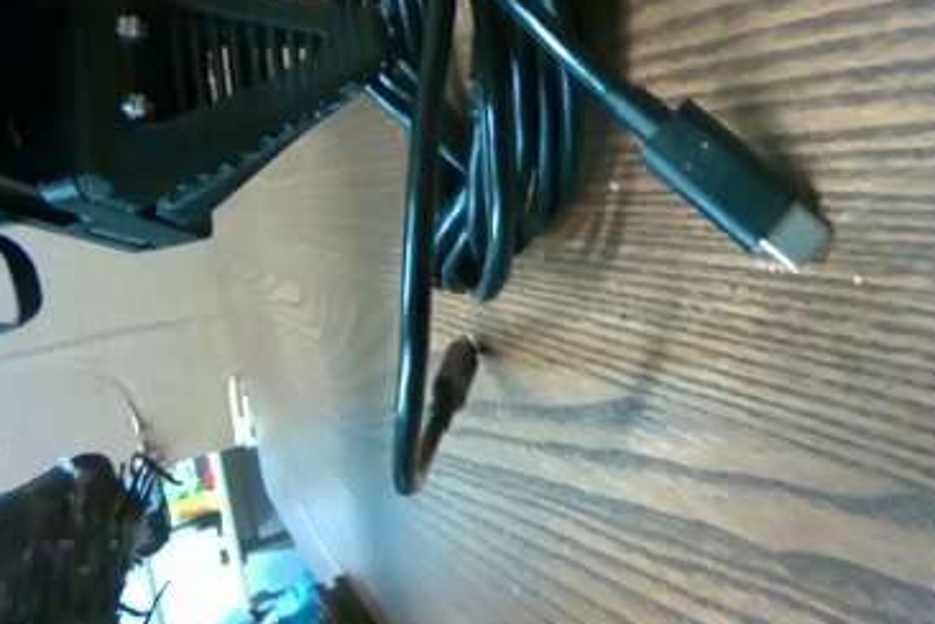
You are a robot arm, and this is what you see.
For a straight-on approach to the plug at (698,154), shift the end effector 0.8 in to the right and 1.0 in up.
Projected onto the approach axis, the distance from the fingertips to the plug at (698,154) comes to 1.8 in.
